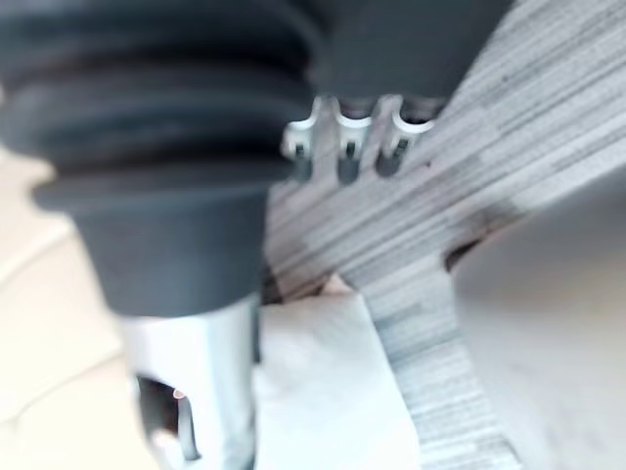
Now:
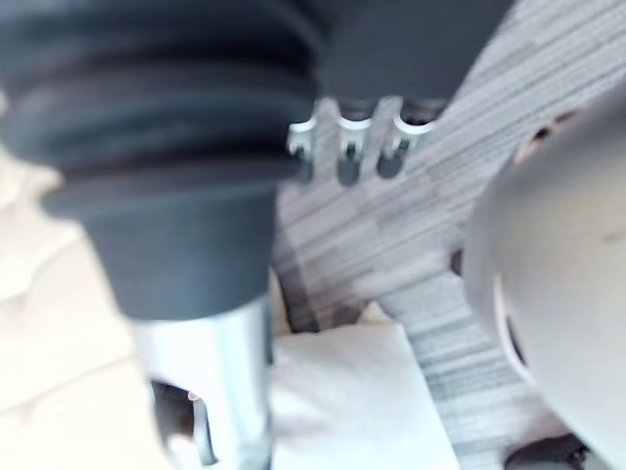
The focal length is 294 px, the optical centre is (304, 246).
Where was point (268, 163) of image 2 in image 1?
on the gripper
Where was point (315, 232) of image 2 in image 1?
hidden
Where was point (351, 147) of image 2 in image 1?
on the gripper
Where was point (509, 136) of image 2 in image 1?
hidden
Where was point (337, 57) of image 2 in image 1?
on the gripper
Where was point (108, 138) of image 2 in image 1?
on the gripper
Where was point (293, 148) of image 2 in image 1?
on the gripper
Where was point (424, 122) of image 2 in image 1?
on the gripper
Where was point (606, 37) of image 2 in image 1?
out of view
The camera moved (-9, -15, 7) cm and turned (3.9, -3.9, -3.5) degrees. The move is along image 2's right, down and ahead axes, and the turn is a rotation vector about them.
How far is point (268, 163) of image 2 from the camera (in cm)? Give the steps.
In image 1: it moves with the camera, so can't triangulate
Estimated depth ≈ 5.8 cm
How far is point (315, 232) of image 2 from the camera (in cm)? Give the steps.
In image 1: hidden, so can't triangulate
Estimated depth ≈ 63.0 cm
